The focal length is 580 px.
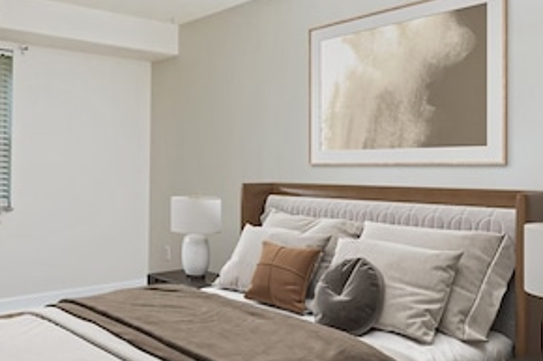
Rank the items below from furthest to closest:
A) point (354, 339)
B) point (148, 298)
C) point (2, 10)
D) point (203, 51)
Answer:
point (203, 51), point (2, 10), point (148, 298), point (354, 339)

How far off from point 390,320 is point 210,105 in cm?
278

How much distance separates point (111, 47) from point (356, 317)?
3400 mm

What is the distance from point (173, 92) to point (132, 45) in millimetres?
590

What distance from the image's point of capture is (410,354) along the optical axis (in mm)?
2412

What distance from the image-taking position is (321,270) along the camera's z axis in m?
3.19

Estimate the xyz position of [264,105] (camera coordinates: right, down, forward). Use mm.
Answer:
(-69, -576, 4451)

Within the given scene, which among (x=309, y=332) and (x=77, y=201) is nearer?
(x=309, y=332)

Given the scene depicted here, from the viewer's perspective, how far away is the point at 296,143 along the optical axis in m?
4.21

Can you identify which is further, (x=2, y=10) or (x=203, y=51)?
(x=203, y=51)

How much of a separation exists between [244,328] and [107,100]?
345 centimetres

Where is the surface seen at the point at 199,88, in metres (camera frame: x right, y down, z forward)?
(-0.65, -0.81, 5.04)

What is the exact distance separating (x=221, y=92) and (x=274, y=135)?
72 cm

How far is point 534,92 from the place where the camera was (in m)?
3.06

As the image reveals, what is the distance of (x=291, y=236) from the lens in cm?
330

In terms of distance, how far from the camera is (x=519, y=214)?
9.10ft

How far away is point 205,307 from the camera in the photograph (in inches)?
109

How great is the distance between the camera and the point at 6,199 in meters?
4.66

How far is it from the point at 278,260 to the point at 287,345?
91cm

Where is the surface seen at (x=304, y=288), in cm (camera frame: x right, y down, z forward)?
(16, 56, 302)

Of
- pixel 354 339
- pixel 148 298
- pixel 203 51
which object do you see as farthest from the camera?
pixel 203 51

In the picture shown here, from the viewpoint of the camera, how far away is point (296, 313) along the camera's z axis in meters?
2.97
